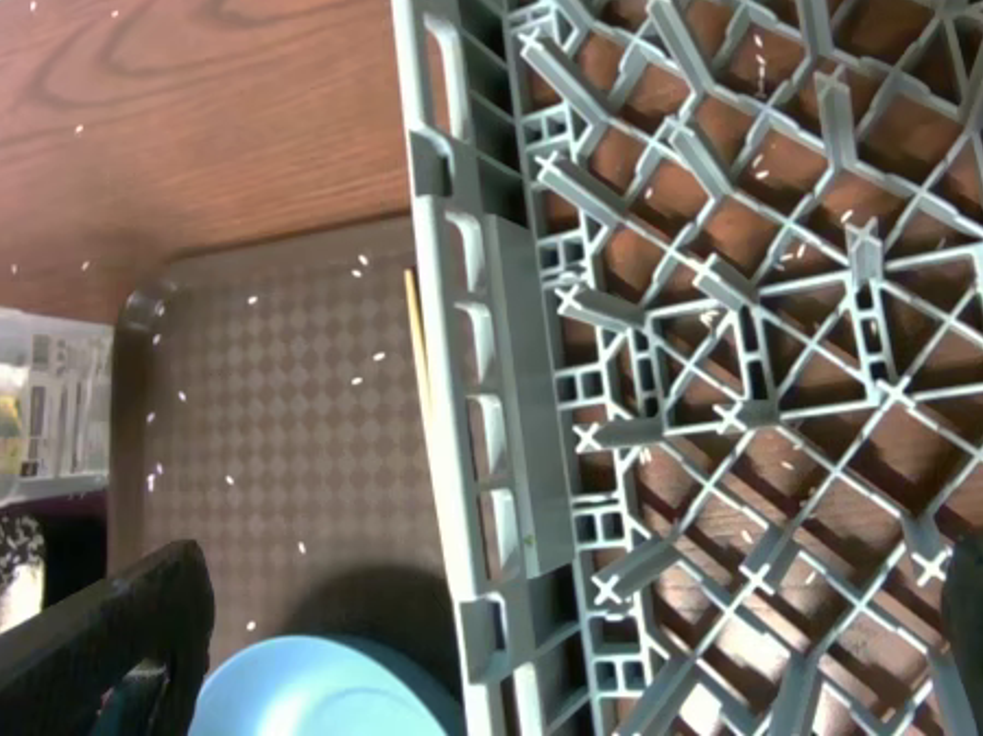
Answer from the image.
**How distant is the light blue cup @ (306, 684) from the gripper fingertips? Report lengths in mm.**
362

